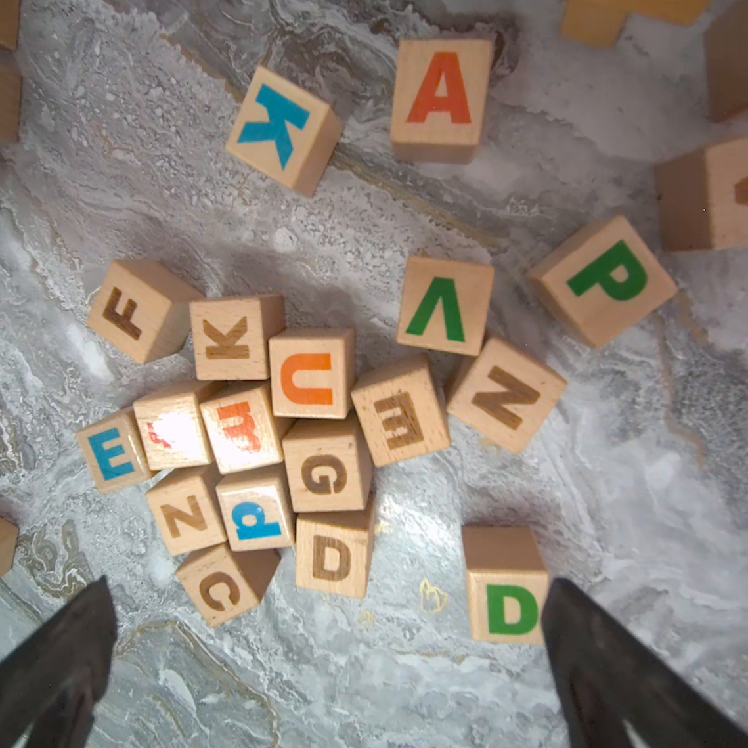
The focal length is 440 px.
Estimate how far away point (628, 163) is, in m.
0.160
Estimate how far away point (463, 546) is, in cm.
18.3
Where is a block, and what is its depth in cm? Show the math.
Position in the image: (440, 98)
Opposite edges: (394, 94), (485, 104)
Apparent size = √((485 − 394)² + (104 − 94)²) = 92 px
Real size ≈ 2.9 cm
Distance from the camera = focal length × real size / apparent size = 440 × 2.9 / 92 = 13.9 cm
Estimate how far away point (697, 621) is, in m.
0.183
